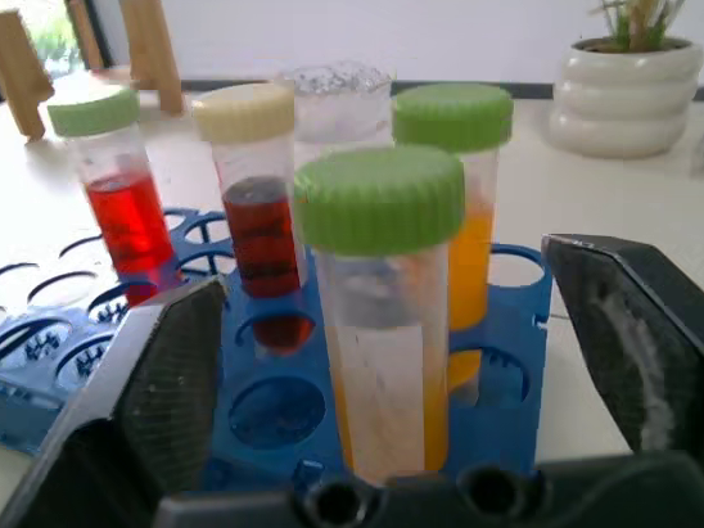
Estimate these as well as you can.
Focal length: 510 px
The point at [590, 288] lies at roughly 85 millimeters from the camera.
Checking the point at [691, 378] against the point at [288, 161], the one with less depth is the point at [691, 378].
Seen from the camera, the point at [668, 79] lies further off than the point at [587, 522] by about 347 millimeters.
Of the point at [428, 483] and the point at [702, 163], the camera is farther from the point at [702, 163].
